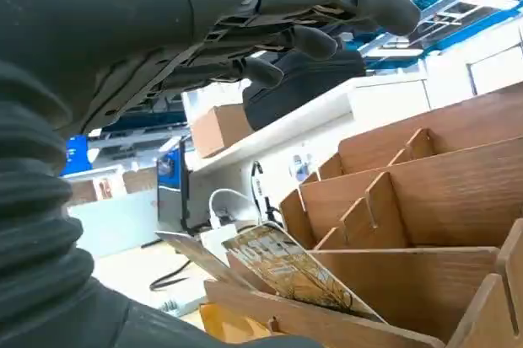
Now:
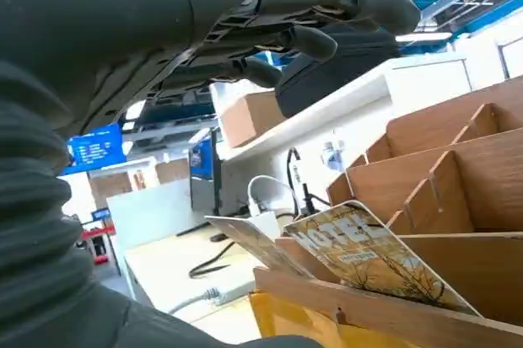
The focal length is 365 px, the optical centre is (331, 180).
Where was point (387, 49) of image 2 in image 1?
[354, 67]
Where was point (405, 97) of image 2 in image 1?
[367, 114]
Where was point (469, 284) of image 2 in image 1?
[385, 294]
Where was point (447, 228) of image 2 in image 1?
[381, 243]
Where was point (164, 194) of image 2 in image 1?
[131, 203]
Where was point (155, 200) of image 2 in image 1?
[122, 209]
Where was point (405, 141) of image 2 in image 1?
[355, 159]
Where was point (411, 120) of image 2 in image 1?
[360, 140]
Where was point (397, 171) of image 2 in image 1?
[343, 189]
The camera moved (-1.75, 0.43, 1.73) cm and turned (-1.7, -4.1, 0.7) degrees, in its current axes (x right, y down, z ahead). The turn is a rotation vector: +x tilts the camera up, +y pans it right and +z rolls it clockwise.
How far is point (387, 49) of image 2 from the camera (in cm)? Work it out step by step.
Same point in image 1: (354, 67)
Lens distortion: small
Without the rotation = (354, 67) rotated by (1.7, 4.1, -0.7) degrees = (379, 54)
Shift in x = 379 − 387 = -8 px, too small to triangulate
Depth by eye ≈ 72.2 cm
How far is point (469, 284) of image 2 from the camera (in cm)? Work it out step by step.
Same point in image 1: (385, 294)
Lens distortion: small
Without the rotation = (385, 294) rotated by (1.7, 4.1, -0.7) degrees = (413, 283)
Shift in x = 413 − 469 = -56 px
Pixels from centre = 413 − 331 = 82 px
Depth = (focal length × move right − pixels from centre × move ahead) ÷ shift = (365 × (-1.75) − 82 × 1.73) ÷ (-56) = (-638.75 − 141.86) ÷ (-56) = -780.61 ÷ (-56) = 13.9 cm
